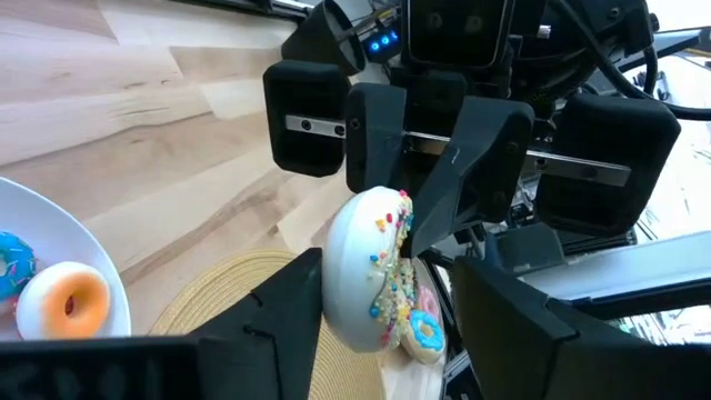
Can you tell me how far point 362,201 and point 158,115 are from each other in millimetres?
308

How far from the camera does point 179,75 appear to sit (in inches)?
14.60

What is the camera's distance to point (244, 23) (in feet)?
1.661

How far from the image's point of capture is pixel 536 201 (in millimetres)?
184

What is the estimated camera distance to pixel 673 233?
10.607 feet

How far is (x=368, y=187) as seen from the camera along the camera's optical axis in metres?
0.133

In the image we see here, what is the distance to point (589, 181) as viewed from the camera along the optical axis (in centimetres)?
17.1

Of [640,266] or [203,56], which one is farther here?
[640,266]

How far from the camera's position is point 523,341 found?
0.068 meters

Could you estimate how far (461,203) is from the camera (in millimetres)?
154

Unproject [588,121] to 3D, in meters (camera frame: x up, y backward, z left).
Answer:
(0.036, -0.155, -0.100)

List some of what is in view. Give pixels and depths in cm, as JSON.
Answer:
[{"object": "blue donut", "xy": [13, 261], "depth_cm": 19.4}, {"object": "orange donut", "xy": [70, 300], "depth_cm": 20.7}, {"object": "white sprinkled donut", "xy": [367, 267], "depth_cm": 9.0}]

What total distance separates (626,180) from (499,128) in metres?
0.063

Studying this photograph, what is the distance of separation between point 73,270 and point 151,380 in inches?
8.92

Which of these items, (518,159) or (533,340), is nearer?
(533,340)

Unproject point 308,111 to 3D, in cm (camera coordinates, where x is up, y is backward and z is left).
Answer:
(5.1, -19.8, 2.8)

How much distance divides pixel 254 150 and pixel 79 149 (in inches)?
7.61

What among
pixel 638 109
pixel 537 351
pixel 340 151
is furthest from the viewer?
pixel 340 151
